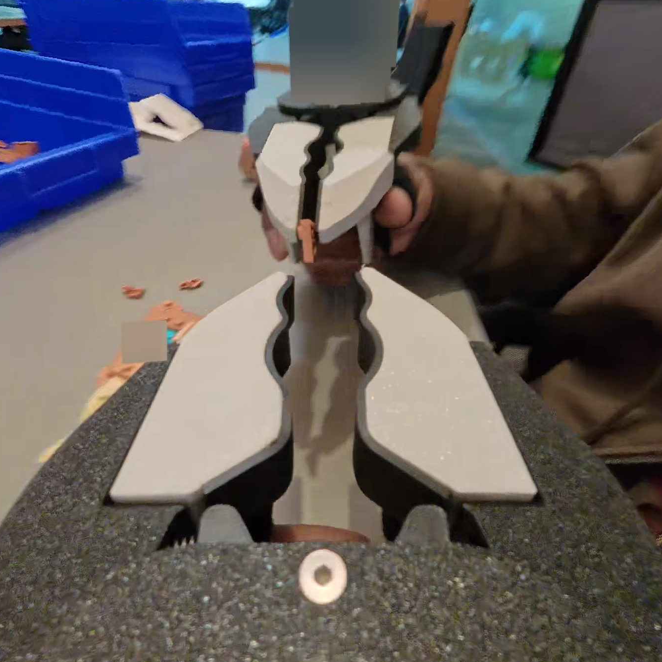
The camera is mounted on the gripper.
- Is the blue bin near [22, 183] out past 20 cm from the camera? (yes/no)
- yes
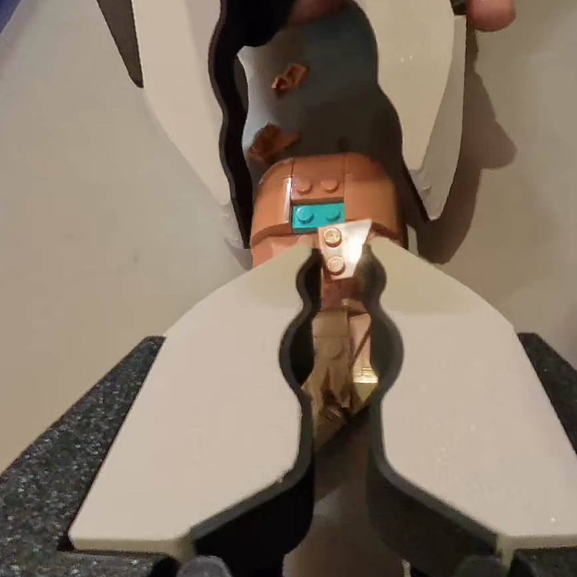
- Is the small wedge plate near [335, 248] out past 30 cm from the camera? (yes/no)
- no
